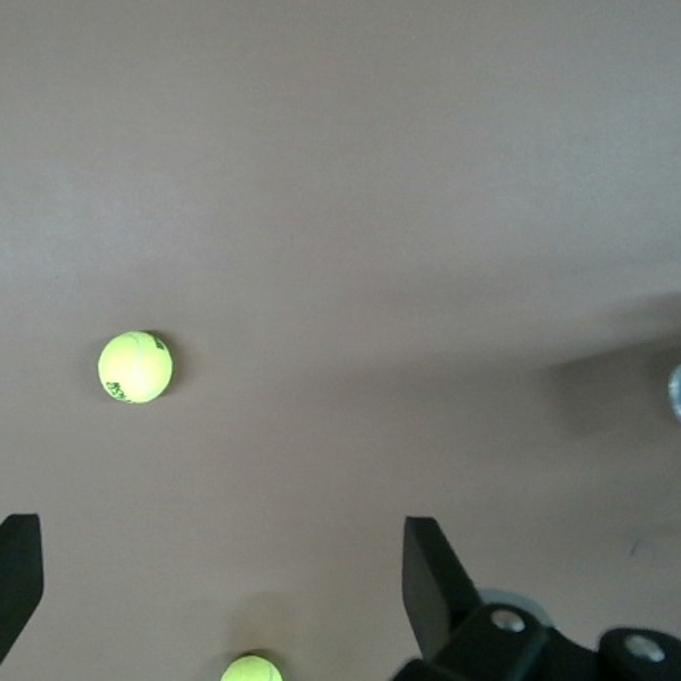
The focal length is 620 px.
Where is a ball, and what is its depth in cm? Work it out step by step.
Pixel: (134, 367)
Edges: (99, 367), (172, 367)
Span in the image = 172 - 99 = 73 px
Physical span ≈ 6.8 cm
Distance from the camera = focal length * physical span / span in the image = 620 * 6.8 / 73 = 57.8 cm
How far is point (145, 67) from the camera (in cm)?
58.7
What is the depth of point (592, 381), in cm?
61.5
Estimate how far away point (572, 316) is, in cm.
60.9
